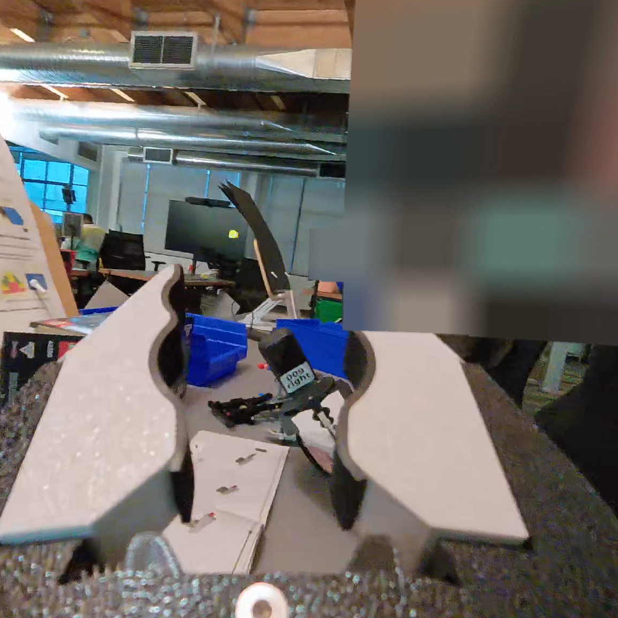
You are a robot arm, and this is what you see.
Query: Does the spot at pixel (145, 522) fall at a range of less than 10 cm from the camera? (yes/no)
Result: Yes.
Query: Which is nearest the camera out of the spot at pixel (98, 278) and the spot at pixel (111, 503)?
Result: spot at pixel (111, 503)
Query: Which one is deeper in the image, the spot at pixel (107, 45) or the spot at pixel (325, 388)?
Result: spot at pixel (107, 45)
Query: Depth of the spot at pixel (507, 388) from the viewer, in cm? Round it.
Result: 146
